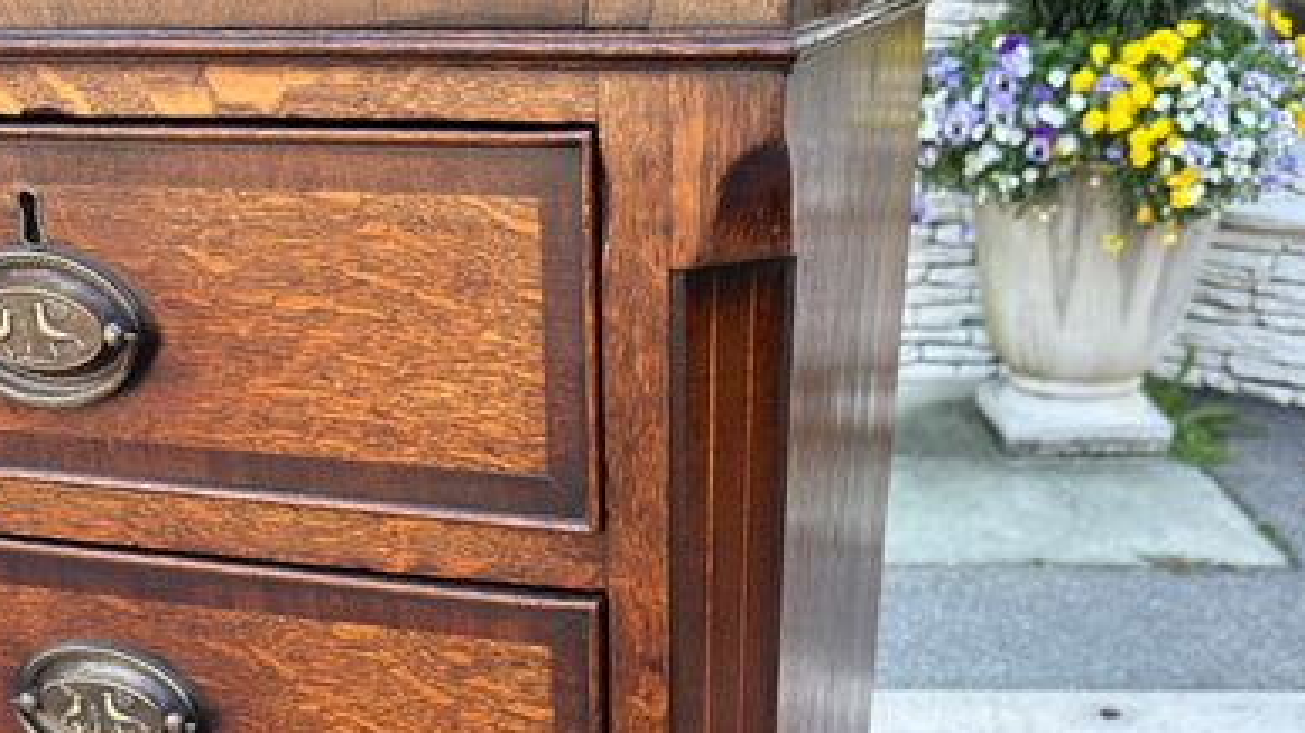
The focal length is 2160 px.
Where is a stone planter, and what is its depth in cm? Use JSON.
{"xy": [1081, 321], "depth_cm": 379.0}
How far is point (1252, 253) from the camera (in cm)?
412.1
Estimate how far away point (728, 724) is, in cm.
167.8
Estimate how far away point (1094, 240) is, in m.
3.726
